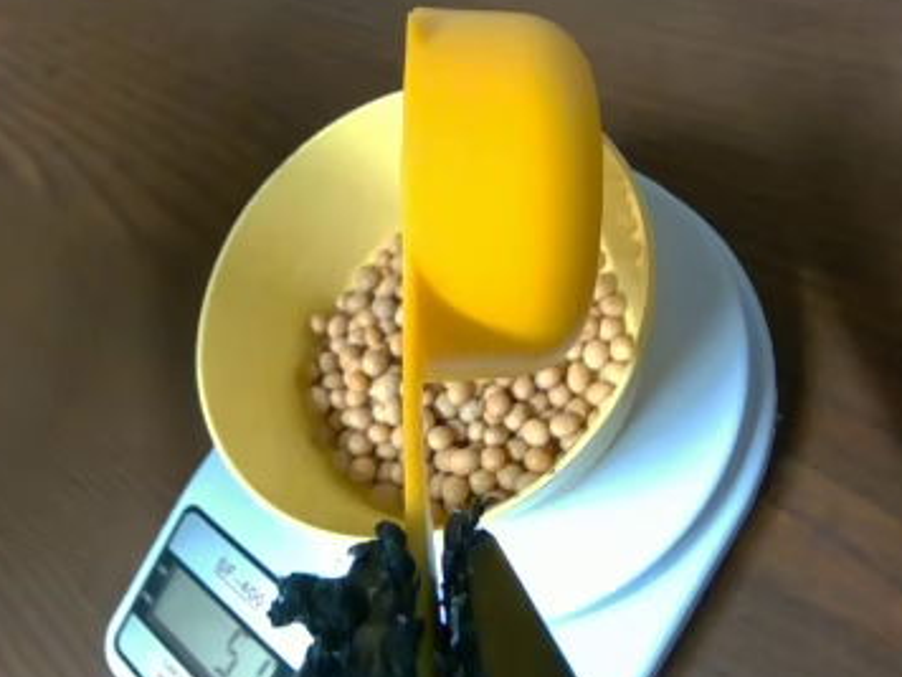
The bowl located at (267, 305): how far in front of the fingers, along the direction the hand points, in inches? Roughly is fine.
approx. 6in
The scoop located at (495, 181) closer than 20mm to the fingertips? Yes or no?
no
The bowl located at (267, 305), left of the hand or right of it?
left
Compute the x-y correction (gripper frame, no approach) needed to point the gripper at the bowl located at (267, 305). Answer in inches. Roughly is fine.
2in to the left, then 1in down
